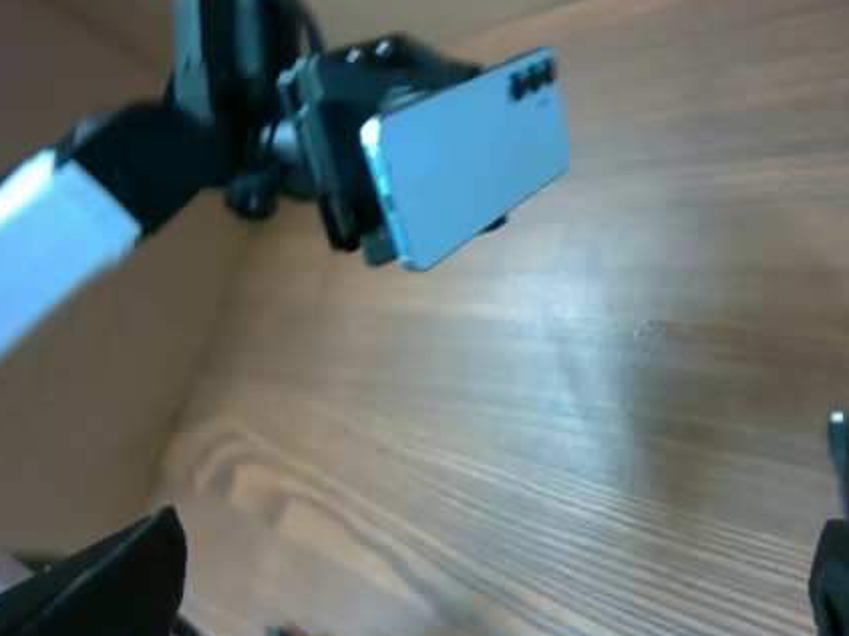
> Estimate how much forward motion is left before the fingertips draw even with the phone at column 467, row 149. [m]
About 0.241 m.
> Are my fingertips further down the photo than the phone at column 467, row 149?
Yes.
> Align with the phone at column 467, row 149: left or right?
From what I can see, left.
